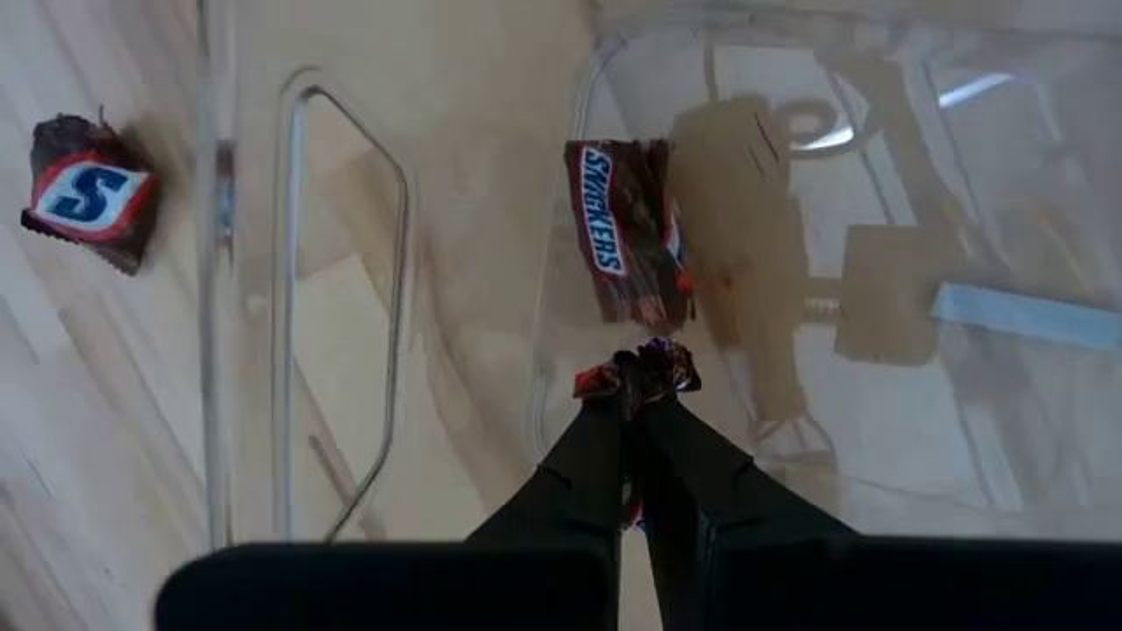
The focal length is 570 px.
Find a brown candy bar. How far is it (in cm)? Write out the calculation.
Pixel: (92, 209)
Opposite edges: (84, 244), (102, 121)
Span in pixels = √((102 - 84)² + (244 - 121)²) = 124 px
True span ≈ 4.1 cm
Distance = focal length × true span / span in pixels = 570 × 4.1 / 124 = 18.8 cm
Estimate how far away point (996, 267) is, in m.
0.136
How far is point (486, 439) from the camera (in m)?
0.184
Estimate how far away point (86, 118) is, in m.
0.194
